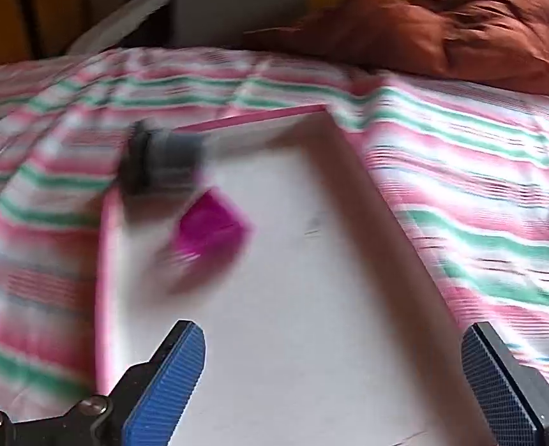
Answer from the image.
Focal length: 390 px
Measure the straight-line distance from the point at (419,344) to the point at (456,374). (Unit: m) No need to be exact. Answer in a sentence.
distance from the point at (419,344) to the point at (456,374) is roughly 0.03 m
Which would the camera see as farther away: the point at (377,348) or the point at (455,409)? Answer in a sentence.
Out of the point at (377,348) and the point at (455,409), the one further from the camera is the point at (377,348).
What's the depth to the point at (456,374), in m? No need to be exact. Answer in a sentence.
The camera depth at the point at (456,374) is 0.20 m.
